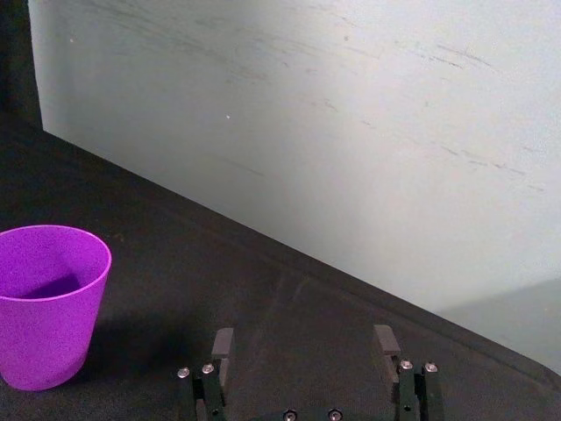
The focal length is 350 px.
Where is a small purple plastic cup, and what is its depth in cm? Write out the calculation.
Pixel: (55, 267)
Endpoints: (55, 225), (55, 385)
Size in the image = 385 - 225 = 160 px
Actual size ≈ 9.7 cm
Depth = focal length * actual size / size in the image = 350 * 9.7 / 160 = 21.2 cm
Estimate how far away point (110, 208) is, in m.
0.385
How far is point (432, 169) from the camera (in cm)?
62.8
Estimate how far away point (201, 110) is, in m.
0.728
